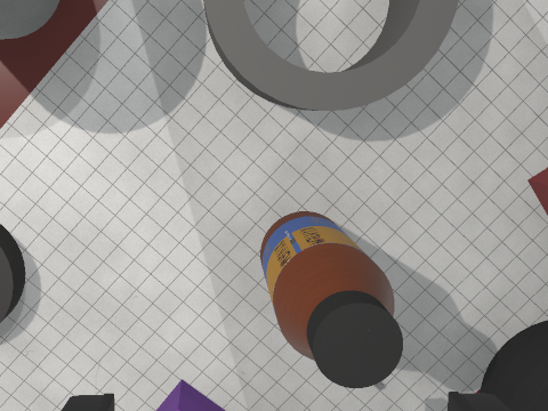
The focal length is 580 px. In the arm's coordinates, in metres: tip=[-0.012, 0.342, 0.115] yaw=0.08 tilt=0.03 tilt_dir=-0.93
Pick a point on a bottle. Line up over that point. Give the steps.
Bottle: pixel (331, 299)
Going straight down, the gripper lands at: (239, 215)
Gap right in the image: about 0.026 m
Gap up in the image: about -0.008 m
Image right, in the arm's axes = (cos(yaw), sin(yaw)) = (cos(0.08), sin(0.08)) = (0.997, 0.080)
Image up, in the arm's axes = (-sin(yaw), cos(yaw)) = (-0.080, 0.997)
Move = gap right * image right + gap up * image up = 0.026 * (0.997, 0.080) + (-0.008) * (-0.080, 0.997) = (0.027, -0.006) m
Target = tip + move = (-0.012, 0.342) + (0.027, -0.006) = (0.015, 0.336) m
Distance to move = sqrt(0.027^2 + (-0.006)^2) = 0.028 m
Lined up already (within 0.02 m)? 0.028 >= 0.02, so no
